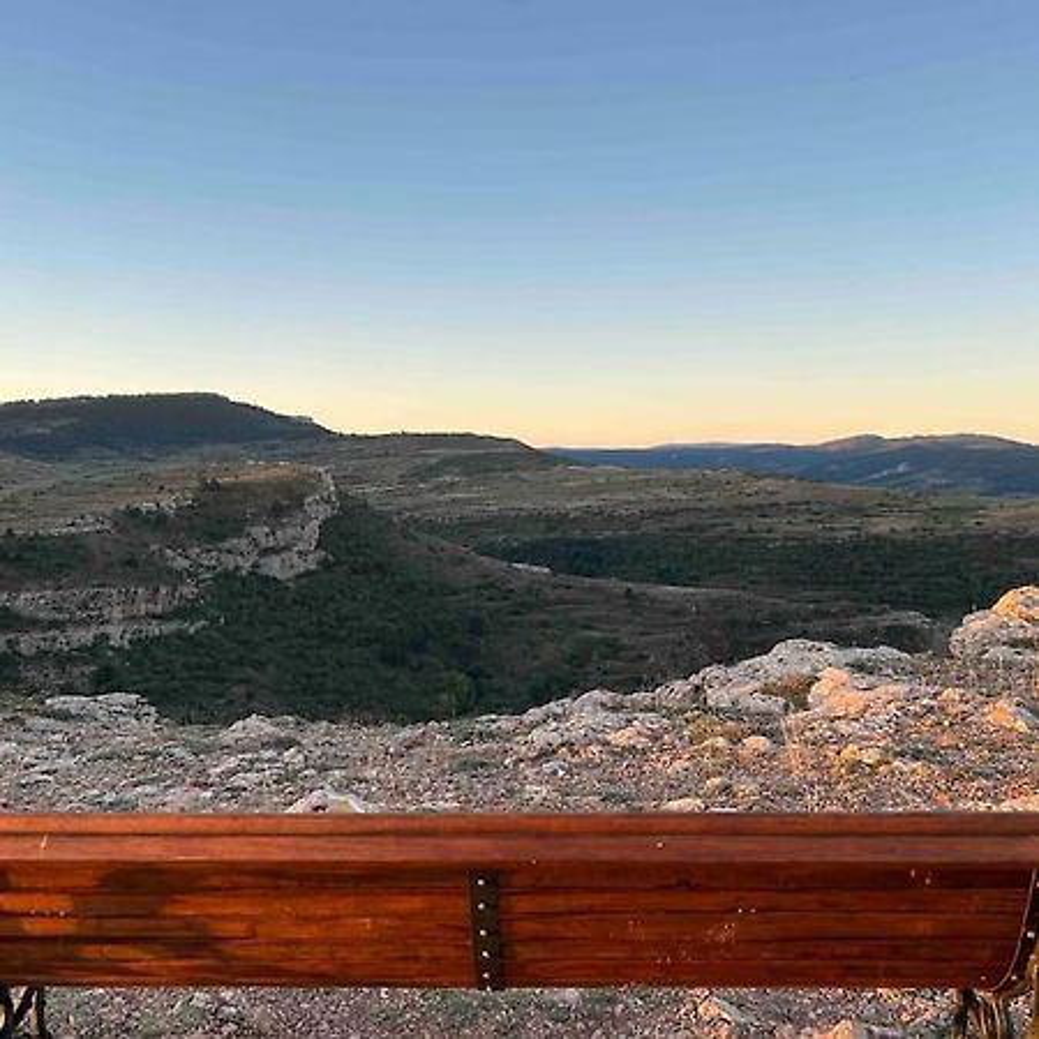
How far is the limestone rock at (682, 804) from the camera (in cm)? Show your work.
Edges: (661, 806), (705, 805)
Physical size: about 38.6 cm
Size in pixels = sqrt((705 - 661)^2 + (806 - 805)^2) = 44 px
Focal length: about 1000 px
Distance = focal length * physical size / size in pixels = 1000 * 38.6 / 44 = 877.3 cm
